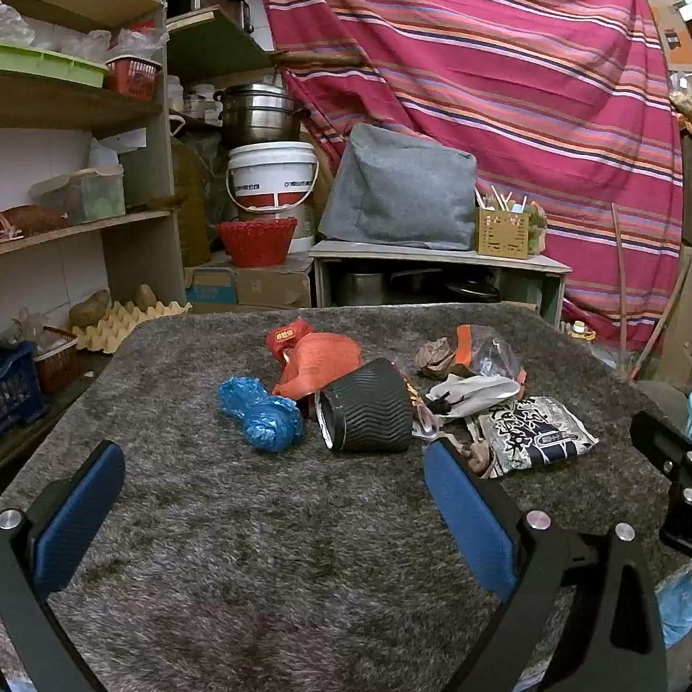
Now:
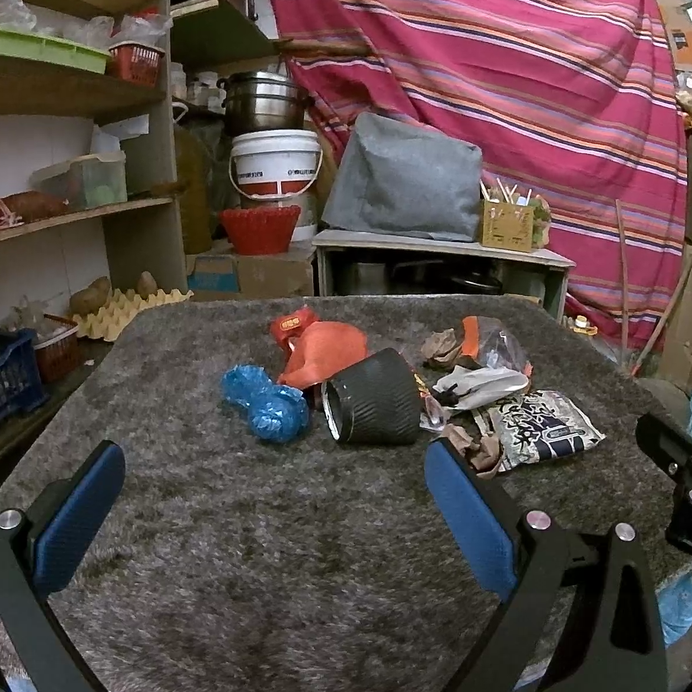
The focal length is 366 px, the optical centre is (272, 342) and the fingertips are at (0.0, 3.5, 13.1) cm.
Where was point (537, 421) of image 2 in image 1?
[530, 427]
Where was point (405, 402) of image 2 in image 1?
[397, 410]
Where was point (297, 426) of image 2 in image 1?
[291, 435]
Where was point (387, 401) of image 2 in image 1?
[379, 410]
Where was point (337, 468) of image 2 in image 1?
[330, 476]
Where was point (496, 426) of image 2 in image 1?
[487, 433]
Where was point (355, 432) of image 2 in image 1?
[348, 441]
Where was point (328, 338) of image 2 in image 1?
[322, 348]
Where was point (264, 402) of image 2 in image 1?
[258, 412]
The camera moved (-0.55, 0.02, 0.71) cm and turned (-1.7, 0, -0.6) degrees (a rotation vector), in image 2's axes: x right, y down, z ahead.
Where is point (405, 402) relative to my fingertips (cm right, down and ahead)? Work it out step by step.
In image 1: (397, 410)
Lens distortion: small
With the camera's turn undone = (397, 410) rotated by (1.7, 0, 0.6) degrees = (396, 400)
Disparity in x = 396 − 405 = -9 px, too small to triangulate
Estimated depth ≈ 28.3 cm
Right of the camera ≈ 10.9 cm
Down from the camera ≈ 4.9 cm
Offset = (right, down, depth) − fingertips = (10.9, 4.9, 28.3) − (0.0, 3.5, 13.1) = (10.9, 1.4, 15.2) cm
If I closed now, would that point be between the fingertips? no
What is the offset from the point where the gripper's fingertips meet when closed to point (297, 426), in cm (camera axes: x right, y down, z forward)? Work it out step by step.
In image 1: (291, 435)
Lens distortion: small
With the camera's turn undone = (291, 435) rotated by (1.7, 0, 0.6) degrees = (290, 424)
Disparity in x = 290 − 297 = -7 px, too small to triangulate
Estimated depth ≈ 29.5 cm
Right of the camera ≈ 2.1 cm
Down from the camera ≈ 6.9 cm
Offset = (right, down, depth) − fingertips = (2.1, 6.9, 29.5) − (0.0, 3.5, 13.1) = (2.1, 3.4, 16.4) cm
If I closed now, would that point be between the fingertips? no
